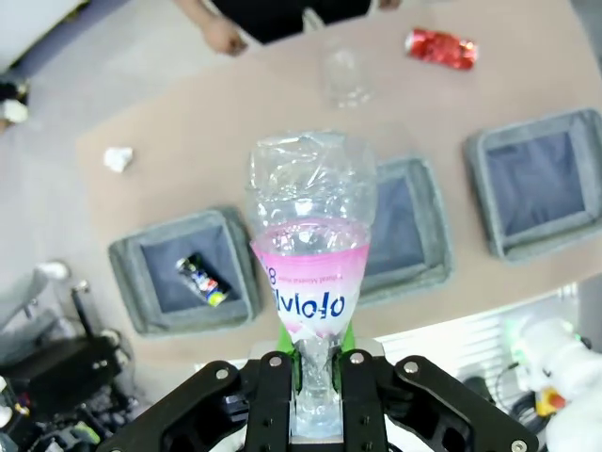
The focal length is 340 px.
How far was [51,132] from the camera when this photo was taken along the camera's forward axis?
1.76 metres

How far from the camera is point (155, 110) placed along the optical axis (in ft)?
2.16

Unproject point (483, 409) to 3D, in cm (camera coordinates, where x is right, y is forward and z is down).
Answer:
(5.2, 7.8, 4.9)

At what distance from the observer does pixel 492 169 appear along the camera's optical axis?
54.1 centimetres

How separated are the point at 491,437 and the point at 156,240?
2.355 feet

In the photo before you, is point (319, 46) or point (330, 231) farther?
point (319, 46)

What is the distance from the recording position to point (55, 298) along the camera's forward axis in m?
1.90

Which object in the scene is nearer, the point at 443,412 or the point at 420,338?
the point at 443,412

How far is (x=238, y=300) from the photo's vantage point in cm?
67.3

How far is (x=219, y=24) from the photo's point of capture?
22.95 inches

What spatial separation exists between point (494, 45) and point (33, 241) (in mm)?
2682

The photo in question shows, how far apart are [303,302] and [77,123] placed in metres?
2.18

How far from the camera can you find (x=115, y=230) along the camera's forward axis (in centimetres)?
72.1

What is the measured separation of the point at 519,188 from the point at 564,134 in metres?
0.16

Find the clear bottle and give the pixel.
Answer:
[310,227]

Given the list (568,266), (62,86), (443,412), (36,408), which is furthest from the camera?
(62,86)

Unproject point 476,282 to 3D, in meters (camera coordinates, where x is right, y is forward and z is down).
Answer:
(0.333, 0.586, 0.091)

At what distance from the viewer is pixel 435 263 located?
57.8cm
